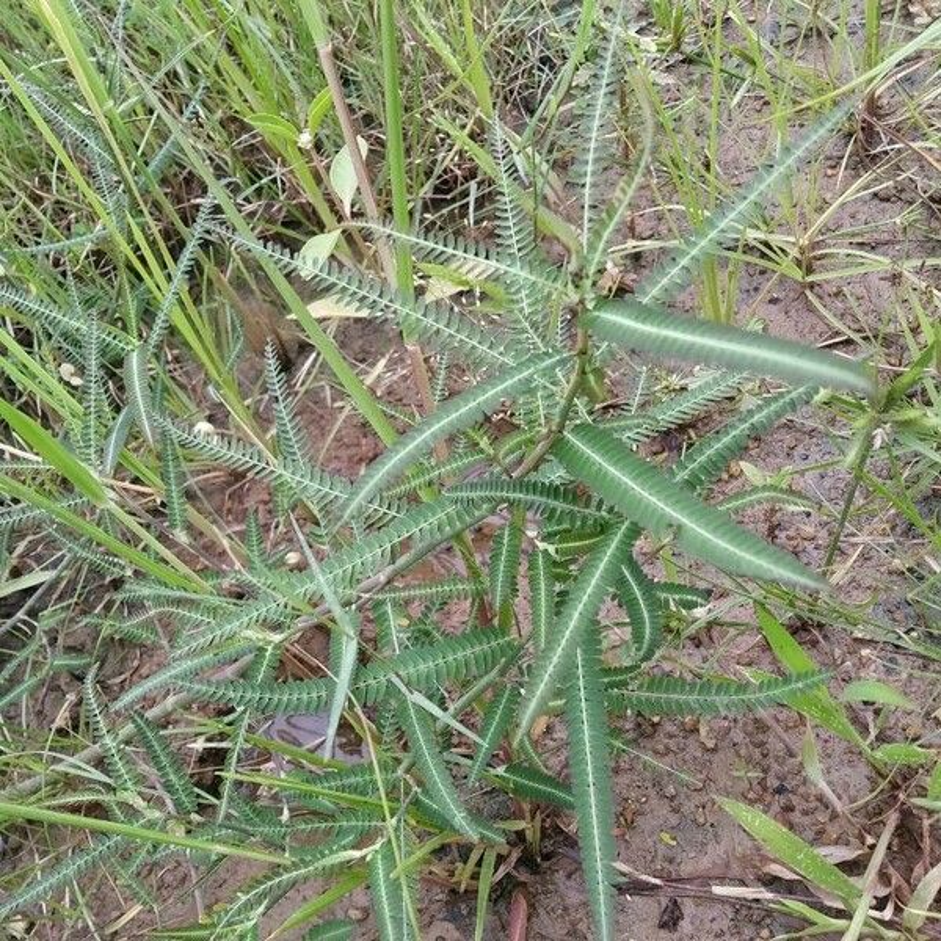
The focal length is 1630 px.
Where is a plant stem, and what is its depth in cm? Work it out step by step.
Location: (562, 411)
Endpoints: (518, 479), (587, 331)
Apparent span = sqrt((587 - 518)**2 + (479 - 331)**2) = 163 px
Actual span ~ 5.2 cm
Distance = focal length * actual span / apparent span = 1630 * 5.2 / 163 = 52.0 cm
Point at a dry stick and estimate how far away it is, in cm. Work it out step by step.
Location: (374, 214)
Endpoints: (323, 44), (443, 458)
Apparent span = sqrt((443 - 323)**2 + (458 - 44)**2) = 431 px
Actual span ~ 16.5 cm
Distance = focal length * actual span / apparent span = 1630 * 16.5 / 431 = 62.4 cm
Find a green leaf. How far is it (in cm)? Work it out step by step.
Location: (370, 676)
Endpoints: (119, 701), (515, 648)
Apparent span = sqrt((515 - 119)**2 + (701 - 648)**2) = 400 px
Actual span ~ 13.9 cm
Distance = focal length * actual span / apparent span = 1630 * 13.9 / 400 = 56.6 cm
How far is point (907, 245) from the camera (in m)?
0.761
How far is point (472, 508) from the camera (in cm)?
53.6
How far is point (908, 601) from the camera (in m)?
0.670
